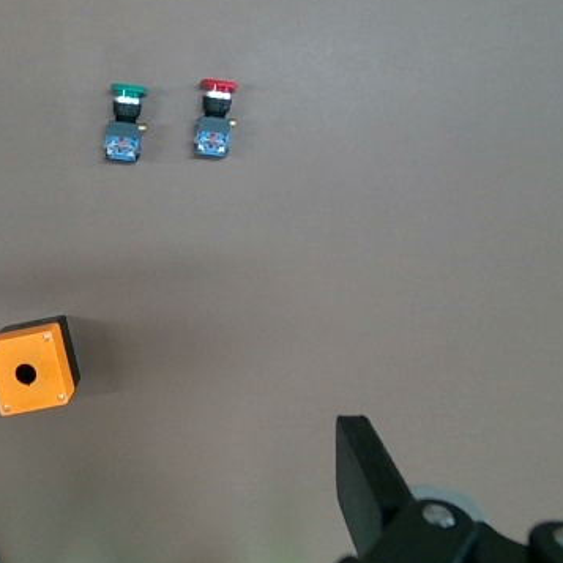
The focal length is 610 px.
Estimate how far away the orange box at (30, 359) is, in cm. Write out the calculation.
Real span: about 8.6 cm
Edge pixels: (23, 324), (41, 407)
Apparent span = sqrt((41 - 23)^2 + (407 - 324)^2) = 85 px
Distance = focal length * real span / apparent span = 610 * 8.6 / 85 = 61.7 cm
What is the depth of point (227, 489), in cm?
69.2
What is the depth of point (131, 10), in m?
0.64
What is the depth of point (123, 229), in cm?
66.3
